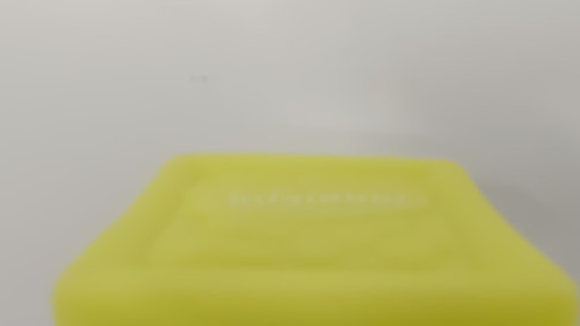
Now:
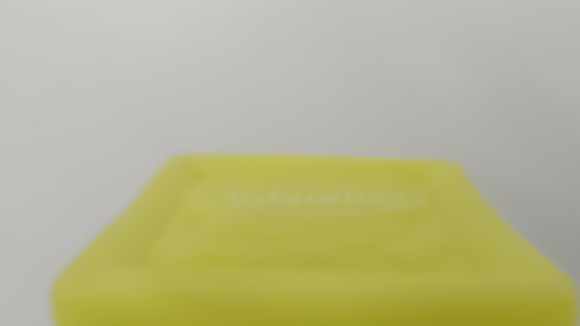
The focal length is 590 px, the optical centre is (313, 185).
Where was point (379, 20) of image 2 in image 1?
[479, 22]
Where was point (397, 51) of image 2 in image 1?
[520, 100]
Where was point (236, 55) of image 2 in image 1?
[121, 109]
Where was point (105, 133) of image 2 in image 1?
out of view
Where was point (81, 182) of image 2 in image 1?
out of view
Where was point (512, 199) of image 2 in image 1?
out of view
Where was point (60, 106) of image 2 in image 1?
out of view
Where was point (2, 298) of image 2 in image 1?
out of view
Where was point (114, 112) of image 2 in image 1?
out of view
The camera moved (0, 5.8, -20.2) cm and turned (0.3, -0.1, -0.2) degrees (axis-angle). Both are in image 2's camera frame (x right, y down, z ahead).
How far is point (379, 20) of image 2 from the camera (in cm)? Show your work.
Same point in image 1: (479, 22)
Lens distortion: small
Without the rotation = (479, 22) rotated by (-0.3, 0.1, 0.2) degrees = (480, 26)
Disparity in x = 480 − 379 = 101 px
Pixels from centre = 480 − 313 = 167 px
Depth = (focal length × move right − pixels from centre × move ahead) / disparity = (590 × 0 − 167 × (-20.2)) / 101 = (0 − (-3373.4)) / 101 = 3373.4 / 101 = 33.4 cm
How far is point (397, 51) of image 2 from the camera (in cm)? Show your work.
Same point in image 1: (520, 100)
Lens distortion: small
Without the rotation = (520, 100) rotated by (-0.3, 0.1, 0.2) degrees = (521, 104)
Disparity in x = 521 − 397 = 124 px
Pixels from centre = 521 − 313 = 208 px
Depth = (focal length × move right − pixels from centre × move ahead) / disparity = (590 × 0 − 208 × (-20.2)) / 124 = (0 − (-4201.6)) / 124 = 4201.6 / 124 = 33.9 cm
